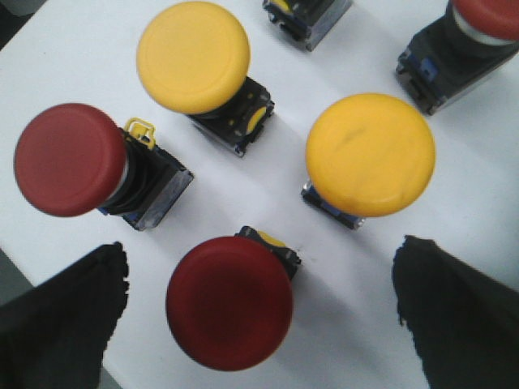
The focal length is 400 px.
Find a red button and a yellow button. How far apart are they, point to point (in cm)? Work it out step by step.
Red button: pixel (229, 289), depth ≈ 11.8 cm
Yellow button: pixel (371, 154), depth ≈ 11.8 cm
Difference in the image plane ≈ 5.8 cm
Depth difference = 11.8 - 11.8 = 0.0 cm
Straight-line distance = sqrt(difference in the image plane^2 + depth difference^2) = sqrt(5.8^2 + 0.0^2) = 5.8 cm
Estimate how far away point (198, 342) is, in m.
0.117
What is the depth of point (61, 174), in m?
0.129
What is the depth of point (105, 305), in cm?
9.2
